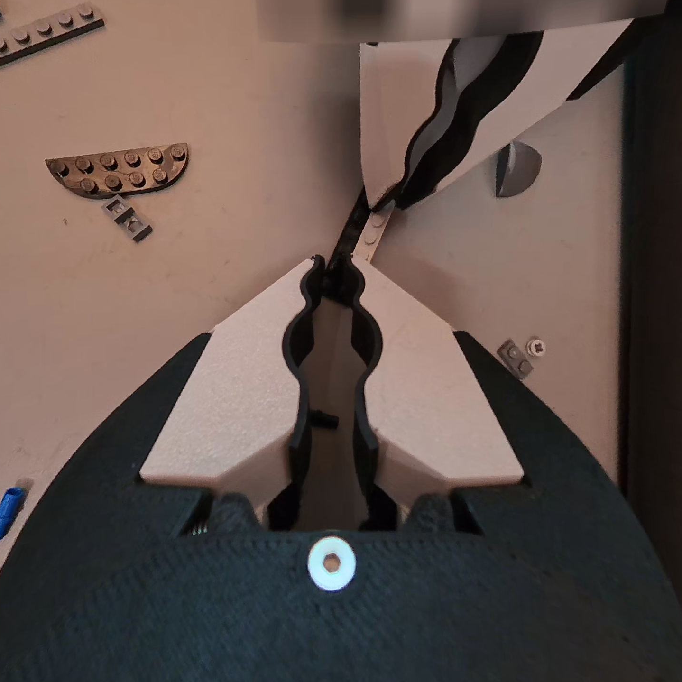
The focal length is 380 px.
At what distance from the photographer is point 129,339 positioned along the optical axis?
0.447ft

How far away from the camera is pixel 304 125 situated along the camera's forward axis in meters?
0.153

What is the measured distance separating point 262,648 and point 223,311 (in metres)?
0.114

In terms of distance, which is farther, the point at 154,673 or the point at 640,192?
the point at 640,192

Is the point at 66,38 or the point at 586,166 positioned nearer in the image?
the point at 66,38

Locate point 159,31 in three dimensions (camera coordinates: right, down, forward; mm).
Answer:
(-73, -125, 138)

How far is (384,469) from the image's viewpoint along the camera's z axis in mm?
73

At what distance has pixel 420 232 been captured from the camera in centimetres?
16.5

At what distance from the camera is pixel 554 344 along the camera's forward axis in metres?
0.181

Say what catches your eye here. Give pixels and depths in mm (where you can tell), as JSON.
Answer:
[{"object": "desk", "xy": [185, 336]}, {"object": "blue pin", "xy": [4, 516], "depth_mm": 123}, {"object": "half-round black plate", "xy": [121, 170], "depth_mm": 133}, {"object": "long grey plate", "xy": [5, 45], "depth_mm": 122}]

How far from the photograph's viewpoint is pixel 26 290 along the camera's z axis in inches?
5.04

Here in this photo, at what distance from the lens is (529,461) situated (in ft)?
0.226

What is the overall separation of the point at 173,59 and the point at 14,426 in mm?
146

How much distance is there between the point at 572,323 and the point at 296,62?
17.4 cm

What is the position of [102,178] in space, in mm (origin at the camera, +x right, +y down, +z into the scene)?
(-87, -60, 131)

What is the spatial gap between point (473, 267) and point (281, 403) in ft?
0.416

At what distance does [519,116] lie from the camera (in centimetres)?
10.9

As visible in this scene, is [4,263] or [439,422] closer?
[439,422]
